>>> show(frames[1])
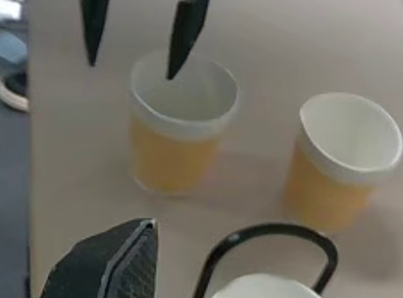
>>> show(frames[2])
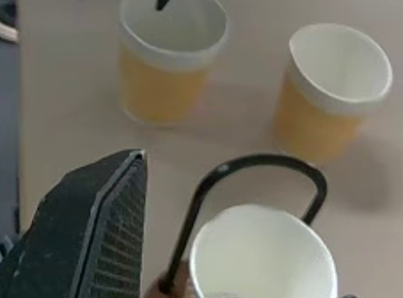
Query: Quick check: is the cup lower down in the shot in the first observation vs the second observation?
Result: yes
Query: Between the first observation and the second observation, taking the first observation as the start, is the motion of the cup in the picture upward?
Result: yes
